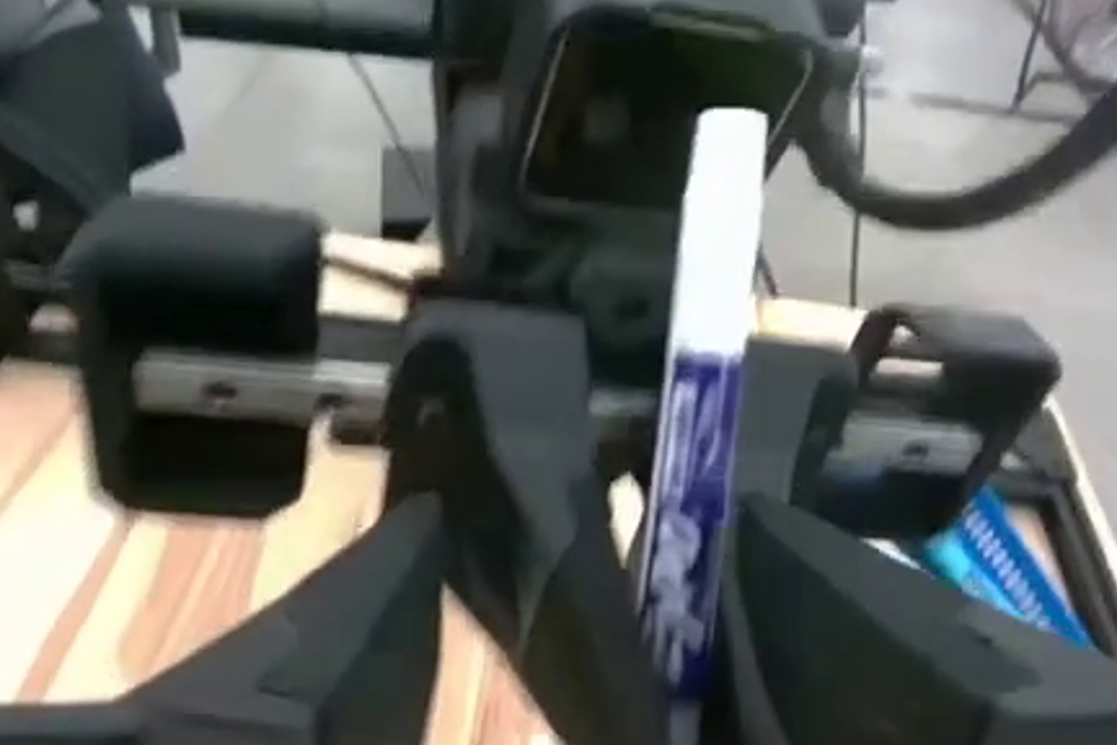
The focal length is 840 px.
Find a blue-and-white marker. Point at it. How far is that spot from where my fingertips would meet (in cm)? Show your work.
Where the fingertips would meet: at (589, 520), depth ≈ 10.9 cm
Blue-and-white marker: at (689, 505), depth ≈ 10.9 cm
Forward = object depth - fingertip depth = 10.9 - 10.9 = 0.0 cm
Right of the fingertips ≈ 1.3 cm
Down from the fingertips ≈ -0.2 cm
Distance = √(forward² + right² + down²) = √(0.0² + 1.3² + (-0.2)²) = 1.3 cm
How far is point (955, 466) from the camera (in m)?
0.18
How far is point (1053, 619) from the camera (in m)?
0.46
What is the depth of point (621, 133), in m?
0.15
